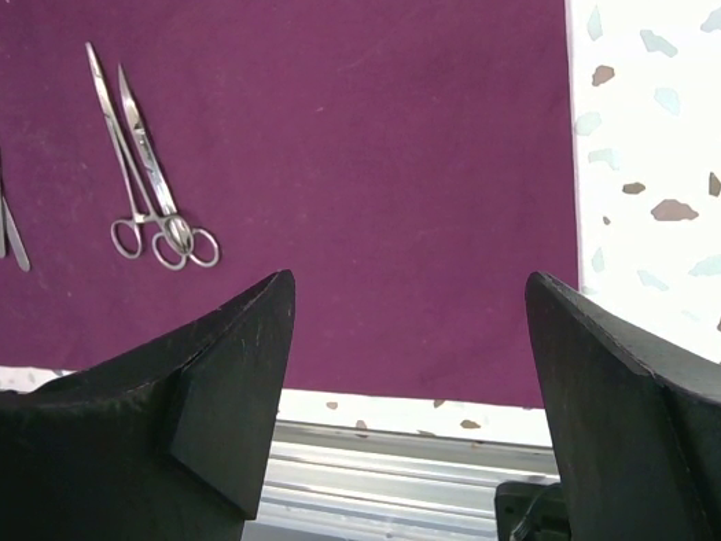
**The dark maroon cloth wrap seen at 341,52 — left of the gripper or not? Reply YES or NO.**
YES

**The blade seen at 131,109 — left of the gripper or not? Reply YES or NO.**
YES

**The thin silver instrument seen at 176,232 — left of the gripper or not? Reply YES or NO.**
YES

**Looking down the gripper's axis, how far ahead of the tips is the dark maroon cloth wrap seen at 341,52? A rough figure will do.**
roughly 16 centimetres

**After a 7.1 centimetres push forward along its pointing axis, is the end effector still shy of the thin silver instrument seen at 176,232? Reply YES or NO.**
YES

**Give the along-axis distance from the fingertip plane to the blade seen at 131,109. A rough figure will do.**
roughly 18 centimetres

